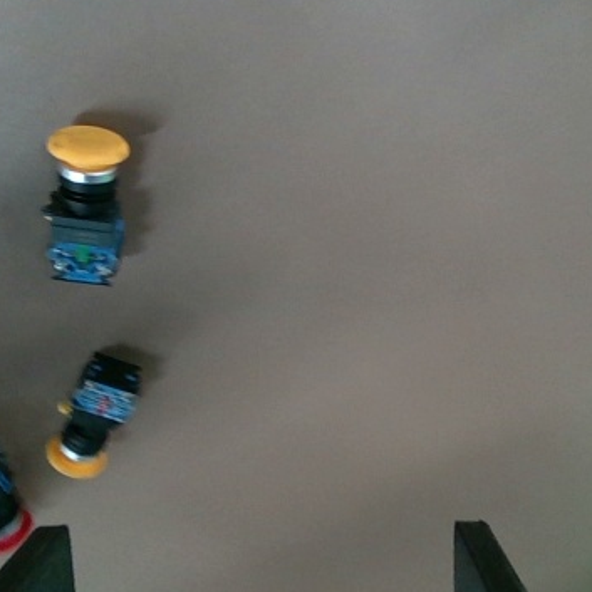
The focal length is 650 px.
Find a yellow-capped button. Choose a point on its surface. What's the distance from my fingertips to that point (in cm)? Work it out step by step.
Where the fingertips would meet: pixel (264, 535), depth: about 16.4 cm
Yellow-capped button: pixel (89, 150), depth: about 31.7 cm
Forward = object depth - fingertip depth = 31.7 - 16.4 = 15.3 cm
Right of the fingertips: about -9.6 cm
Down from the fingertips: about -13.3 cm
Total distance = sqrt(forward^2 + right^2 + down^2) = sqrt(15.3^2 + (-9.6)^2 + (-13.3)^2) = 22.4 cm
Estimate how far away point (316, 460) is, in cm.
48.5
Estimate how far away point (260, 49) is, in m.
0.325
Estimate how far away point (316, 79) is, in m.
0.335
